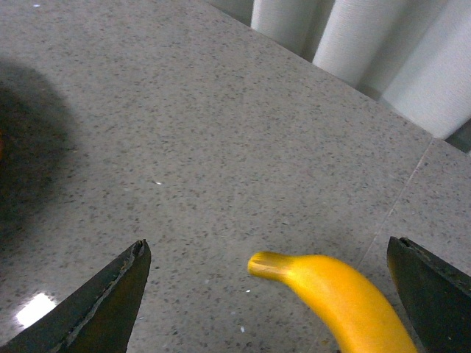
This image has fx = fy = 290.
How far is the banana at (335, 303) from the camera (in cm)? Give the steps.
Actual size ≈ 3.6 cm
Opposite edges: (321, 319), (361, 274)
Size in pixels = √((361 - 321)² + (319 - 274)²) = 60 px
Distance = focal length × actual size / size in pixels = 290 × 3.6 / 60 = 17.4 cm
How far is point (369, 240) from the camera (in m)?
0.218
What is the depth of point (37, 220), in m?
0.209
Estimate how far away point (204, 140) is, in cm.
25.1
